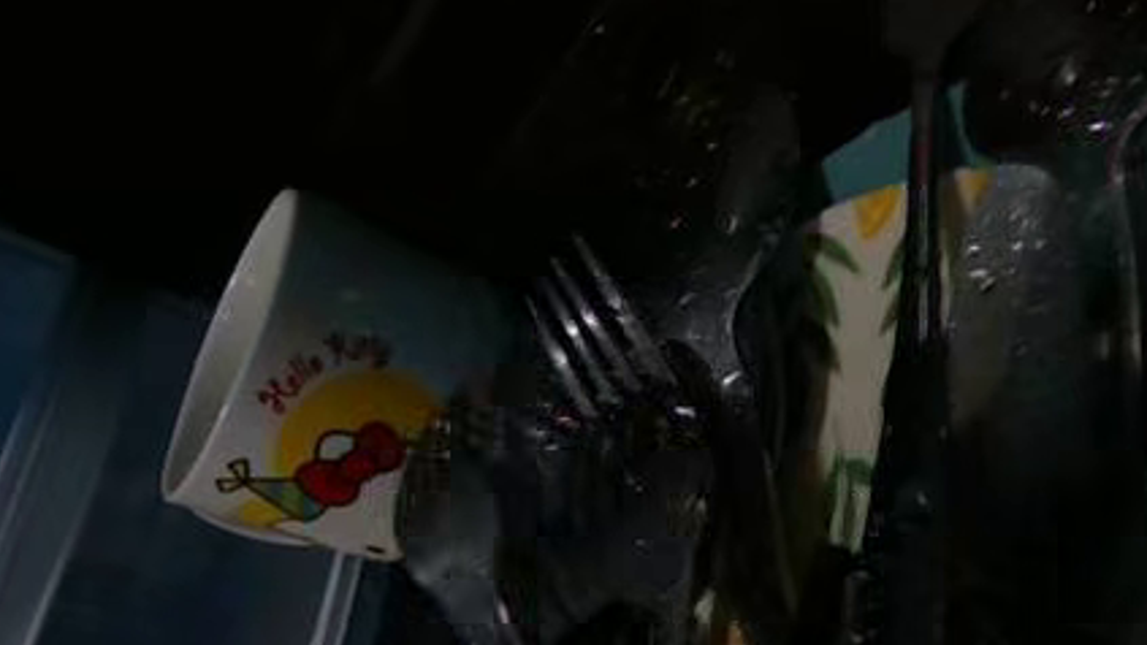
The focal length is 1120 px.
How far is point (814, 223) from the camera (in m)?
0.16
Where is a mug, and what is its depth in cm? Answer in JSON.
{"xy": [345, 331], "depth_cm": 25.3}
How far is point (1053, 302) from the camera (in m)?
0.12
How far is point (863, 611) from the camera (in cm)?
12.6
